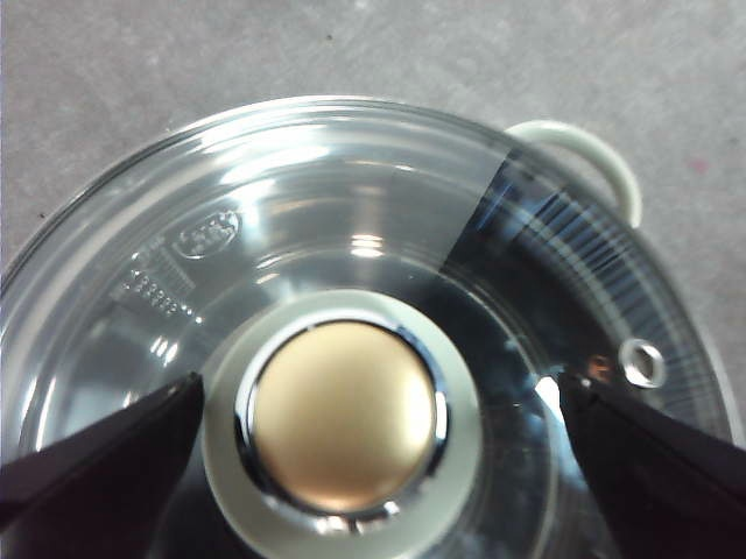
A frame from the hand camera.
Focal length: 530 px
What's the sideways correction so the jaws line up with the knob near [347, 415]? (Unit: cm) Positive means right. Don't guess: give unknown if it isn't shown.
-0.7

